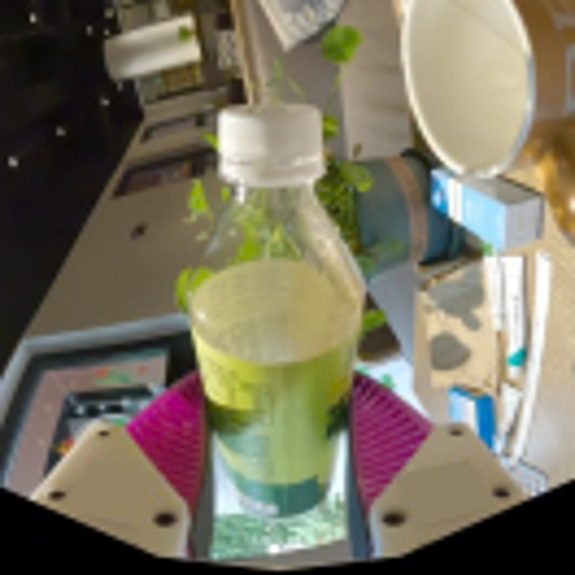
Between pixel 63,202 and the brown-handled mug near 490,80, the one more in the foreground is the brown-handled mug near 490,80.
The depth of pixel 132,233 is 8.9 feet.
From where the picture was taken, pixel 137,254 is about 7.9 feet away.
